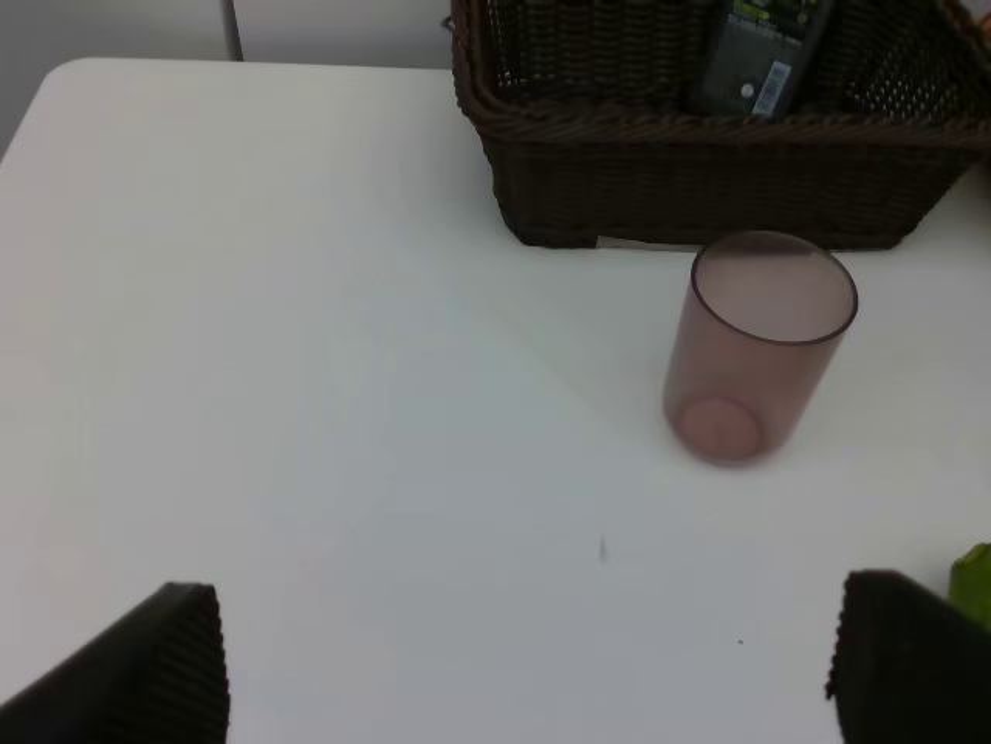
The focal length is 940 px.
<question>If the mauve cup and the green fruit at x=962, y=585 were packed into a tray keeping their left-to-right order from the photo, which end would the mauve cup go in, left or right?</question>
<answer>left</answer>
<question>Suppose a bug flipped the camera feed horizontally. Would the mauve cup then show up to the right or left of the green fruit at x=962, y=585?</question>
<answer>right</answer>
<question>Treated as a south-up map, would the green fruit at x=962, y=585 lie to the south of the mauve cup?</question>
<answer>no</answer>
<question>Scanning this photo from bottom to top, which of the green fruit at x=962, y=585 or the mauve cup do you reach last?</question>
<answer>the mauve cup</answer>
